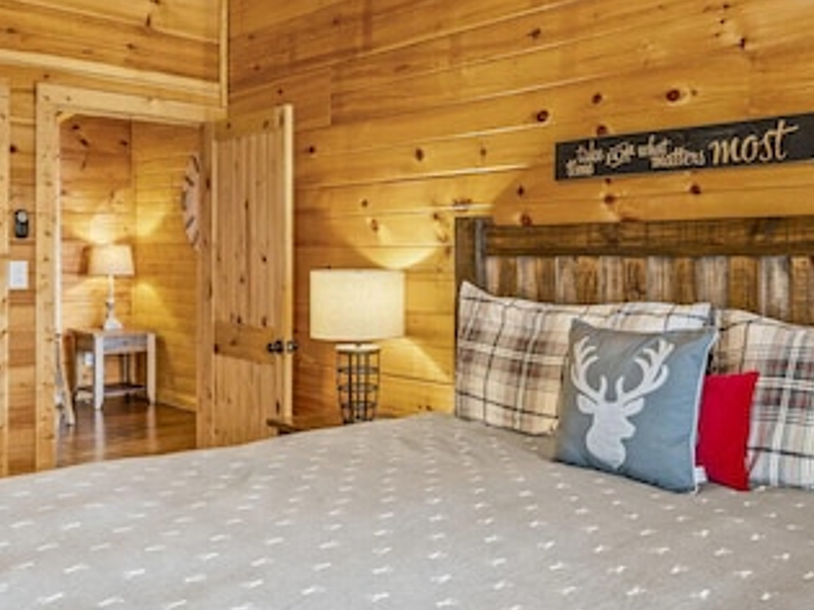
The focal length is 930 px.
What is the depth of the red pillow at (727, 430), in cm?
214.1
